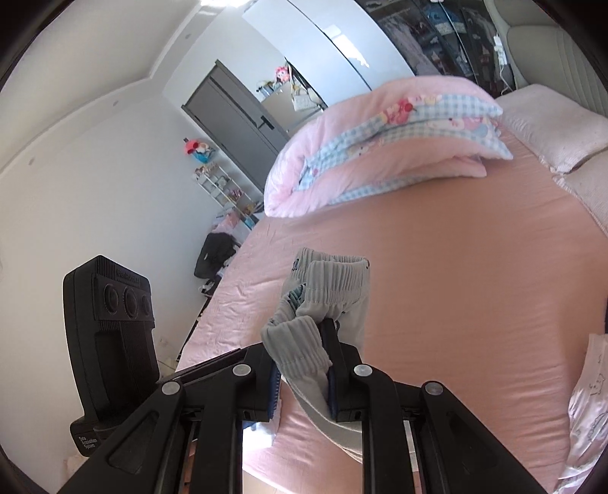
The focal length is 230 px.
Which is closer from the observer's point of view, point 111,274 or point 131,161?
point 111,274

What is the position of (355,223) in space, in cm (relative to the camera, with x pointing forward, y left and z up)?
(76.0, -17.3, 14.0)

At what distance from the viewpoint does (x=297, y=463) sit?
1.060 ft

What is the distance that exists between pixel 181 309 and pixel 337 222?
1821 millimetres

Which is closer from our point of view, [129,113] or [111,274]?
[111,274]

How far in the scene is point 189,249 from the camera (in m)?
2.18

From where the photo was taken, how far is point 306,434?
1.187 feet

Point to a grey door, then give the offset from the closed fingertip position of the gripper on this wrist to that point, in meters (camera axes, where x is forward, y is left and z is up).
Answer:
(236, 113), offset (2.096, 0.774, 1.784)

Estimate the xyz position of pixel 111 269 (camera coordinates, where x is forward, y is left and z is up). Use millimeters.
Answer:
(94, 102, -2)

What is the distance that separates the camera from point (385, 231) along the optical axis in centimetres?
63.1

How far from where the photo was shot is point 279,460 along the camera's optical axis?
13.60 inches

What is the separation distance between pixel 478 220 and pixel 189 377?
1.942 feet

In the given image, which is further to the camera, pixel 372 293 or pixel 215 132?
pixel 215 132

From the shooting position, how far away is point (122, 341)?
0.285ft

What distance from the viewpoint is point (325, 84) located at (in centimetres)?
139.5

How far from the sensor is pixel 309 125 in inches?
27.54

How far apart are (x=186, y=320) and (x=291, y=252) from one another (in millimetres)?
1646

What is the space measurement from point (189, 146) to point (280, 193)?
2178mm
